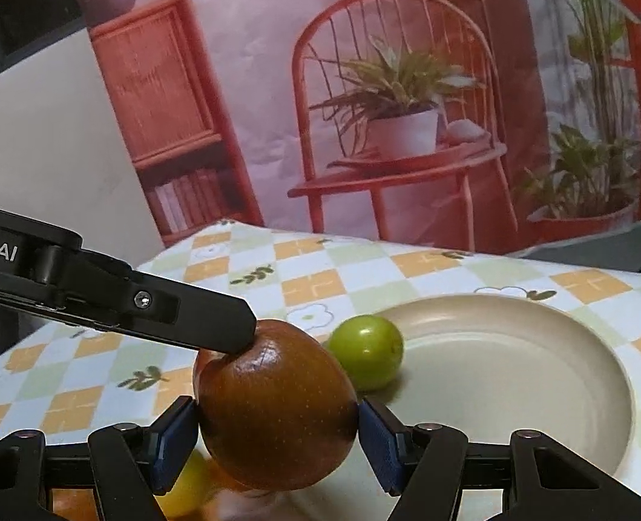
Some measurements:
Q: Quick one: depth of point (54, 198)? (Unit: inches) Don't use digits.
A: Forty-four inches
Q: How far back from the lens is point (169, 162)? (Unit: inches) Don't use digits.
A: Thirty-two inches
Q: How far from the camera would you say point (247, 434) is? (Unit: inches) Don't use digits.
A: Five inches
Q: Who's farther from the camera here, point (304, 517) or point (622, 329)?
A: Point (622, 329)
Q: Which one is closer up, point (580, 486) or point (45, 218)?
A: Point (580, 486)
